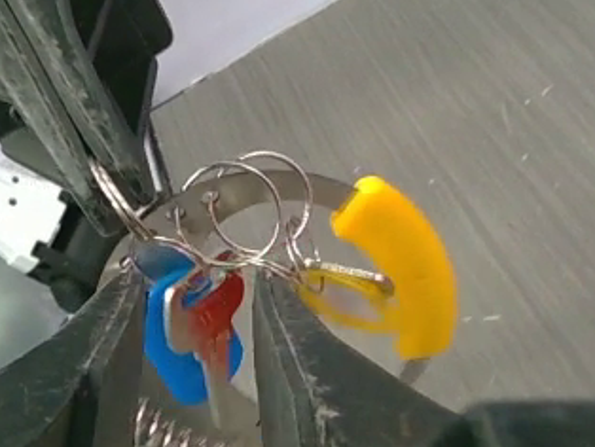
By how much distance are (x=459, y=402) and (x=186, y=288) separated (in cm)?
38.6

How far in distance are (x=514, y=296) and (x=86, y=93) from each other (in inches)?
17.50

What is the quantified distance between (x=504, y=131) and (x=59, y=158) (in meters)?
0.519

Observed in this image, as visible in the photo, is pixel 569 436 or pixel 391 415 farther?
pixel 391 415

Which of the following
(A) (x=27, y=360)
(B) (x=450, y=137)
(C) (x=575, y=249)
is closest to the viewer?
(A) (x=27, y=360)

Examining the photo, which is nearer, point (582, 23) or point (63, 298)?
point (63, 298)

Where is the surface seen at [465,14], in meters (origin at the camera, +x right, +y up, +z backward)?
(0.153, 0.194, -0.705)

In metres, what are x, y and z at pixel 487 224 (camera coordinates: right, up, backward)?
(0.142, 0.000, -0.582)

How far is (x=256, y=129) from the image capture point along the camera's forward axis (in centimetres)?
73.5

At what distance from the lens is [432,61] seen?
69.1 centimetres

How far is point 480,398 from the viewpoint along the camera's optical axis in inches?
20.27

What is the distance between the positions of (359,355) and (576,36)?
61.0cm

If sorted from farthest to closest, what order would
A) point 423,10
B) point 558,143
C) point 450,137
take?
1. point 423,10
2. point 450,137
3. point 558,143

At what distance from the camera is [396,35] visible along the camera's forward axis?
0.727 metres

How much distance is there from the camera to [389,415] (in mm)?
80

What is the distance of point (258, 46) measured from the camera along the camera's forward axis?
0.803 meters

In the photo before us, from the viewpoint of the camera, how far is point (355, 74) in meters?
0.721

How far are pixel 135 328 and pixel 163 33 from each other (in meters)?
0.119

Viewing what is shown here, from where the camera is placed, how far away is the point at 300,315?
0.385ft

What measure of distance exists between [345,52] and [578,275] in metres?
0.325

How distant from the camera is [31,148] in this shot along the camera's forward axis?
202mm

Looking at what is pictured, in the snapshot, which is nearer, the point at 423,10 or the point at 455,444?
the point at 455,444

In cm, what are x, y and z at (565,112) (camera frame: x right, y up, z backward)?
(20.8, 8.7, -60.8)
